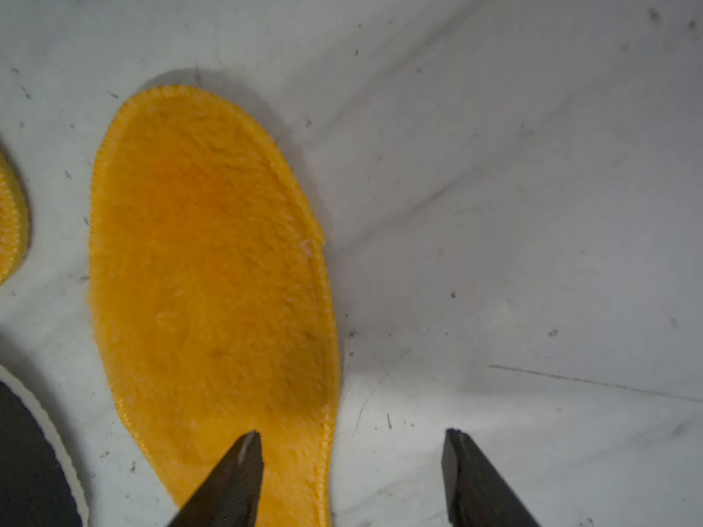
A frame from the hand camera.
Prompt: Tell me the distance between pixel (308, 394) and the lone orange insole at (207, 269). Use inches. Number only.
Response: 2

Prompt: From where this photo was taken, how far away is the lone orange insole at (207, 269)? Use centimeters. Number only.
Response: 11

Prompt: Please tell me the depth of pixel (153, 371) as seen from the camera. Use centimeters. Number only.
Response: 12

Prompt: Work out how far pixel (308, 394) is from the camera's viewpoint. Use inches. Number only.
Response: 4

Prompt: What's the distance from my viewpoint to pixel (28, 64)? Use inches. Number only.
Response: 4

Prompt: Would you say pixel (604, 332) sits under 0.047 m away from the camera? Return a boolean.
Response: false

